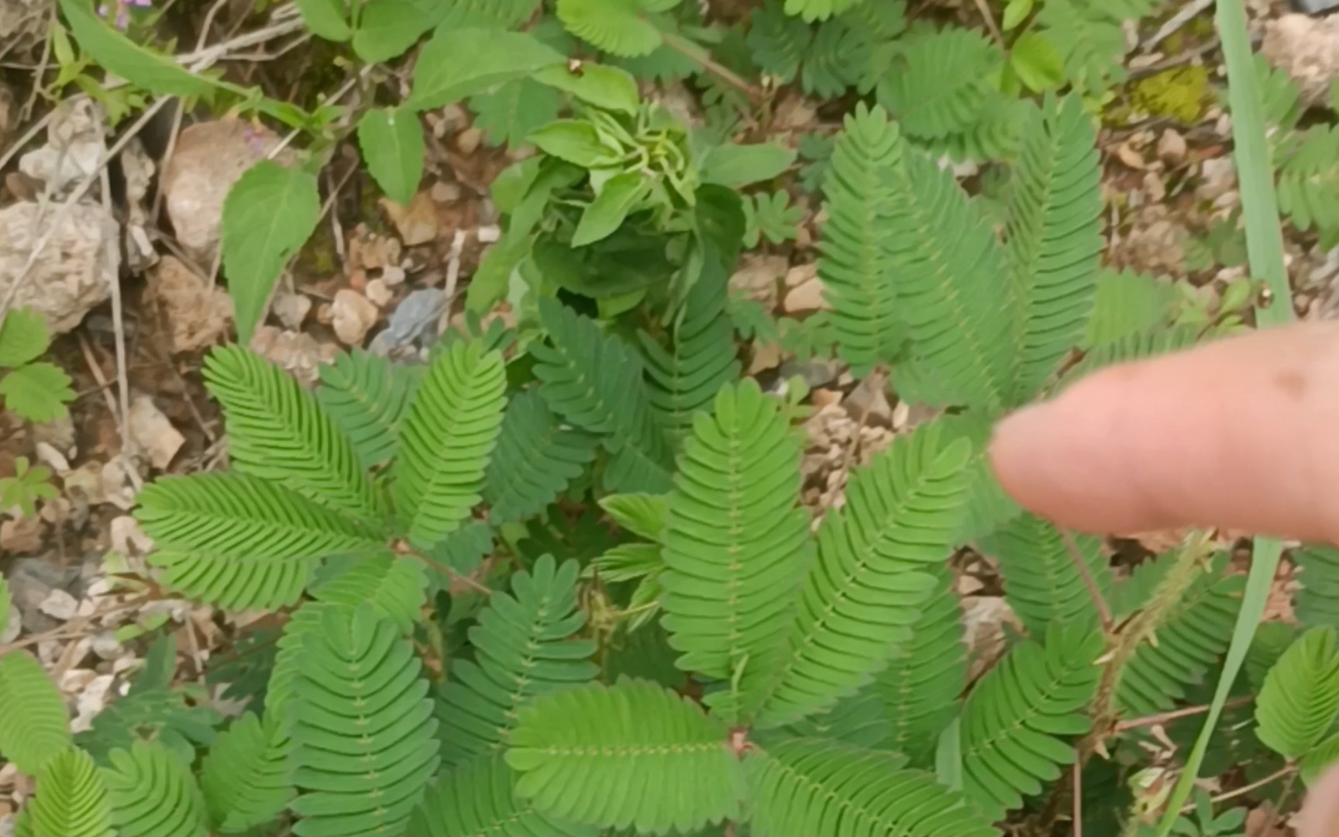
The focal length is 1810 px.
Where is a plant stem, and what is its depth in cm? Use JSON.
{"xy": [711, 64], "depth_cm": 26.7}
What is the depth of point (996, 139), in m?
0.261
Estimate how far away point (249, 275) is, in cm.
23.9
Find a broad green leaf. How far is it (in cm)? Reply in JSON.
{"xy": [264, 235], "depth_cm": 24.2}
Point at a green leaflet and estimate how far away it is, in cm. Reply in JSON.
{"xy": [735, 536], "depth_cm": 18.1}
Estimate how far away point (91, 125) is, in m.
0.284
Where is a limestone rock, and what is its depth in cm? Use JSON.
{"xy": [211, 177], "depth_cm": 28.2}
